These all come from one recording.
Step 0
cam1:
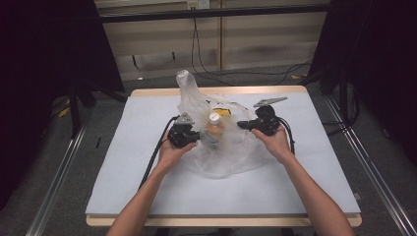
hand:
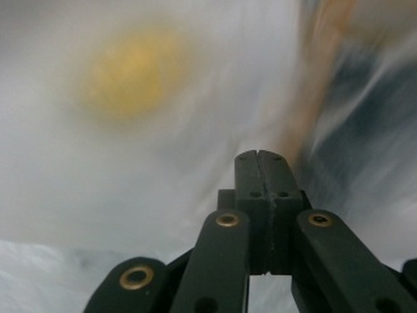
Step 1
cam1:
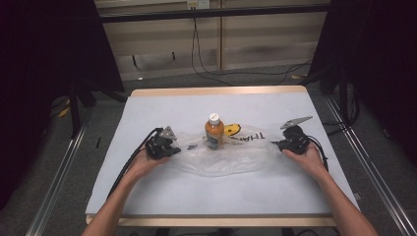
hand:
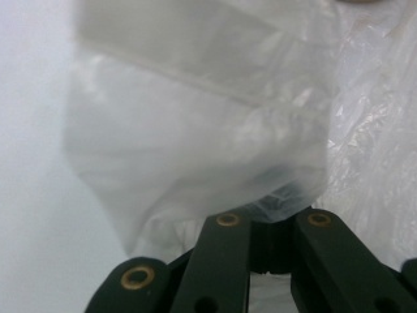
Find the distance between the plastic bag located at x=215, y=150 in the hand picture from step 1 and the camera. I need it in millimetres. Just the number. 117
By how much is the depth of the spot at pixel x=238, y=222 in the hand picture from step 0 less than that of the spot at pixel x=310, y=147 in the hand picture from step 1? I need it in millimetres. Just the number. 39
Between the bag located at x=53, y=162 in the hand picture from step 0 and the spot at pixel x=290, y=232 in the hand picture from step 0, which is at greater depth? bag located at x=53, y=162 in the hand picture from step 0
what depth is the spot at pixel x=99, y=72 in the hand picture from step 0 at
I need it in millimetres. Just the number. 220
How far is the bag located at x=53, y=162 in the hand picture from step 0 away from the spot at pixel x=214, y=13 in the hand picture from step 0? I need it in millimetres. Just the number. 164
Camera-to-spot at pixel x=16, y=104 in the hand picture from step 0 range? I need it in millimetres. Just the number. 205
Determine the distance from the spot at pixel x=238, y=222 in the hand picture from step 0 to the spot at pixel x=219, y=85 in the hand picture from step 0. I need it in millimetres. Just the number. 164
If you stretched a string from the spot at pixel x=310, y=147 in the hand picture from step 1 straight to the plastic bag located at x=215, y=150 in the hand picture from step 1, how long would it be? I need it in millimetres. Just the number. 38
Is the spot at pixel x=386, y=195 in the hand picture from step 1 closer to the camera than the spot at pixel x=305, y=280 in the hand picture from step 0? no
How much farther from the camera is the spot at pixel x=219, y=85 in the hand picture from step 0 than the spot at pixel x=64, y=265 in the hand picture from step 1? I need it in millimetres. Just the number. 89
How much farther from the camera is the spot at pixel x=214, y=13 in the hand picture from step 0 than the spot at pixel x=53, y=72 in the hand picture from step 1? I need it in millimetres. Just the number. 83
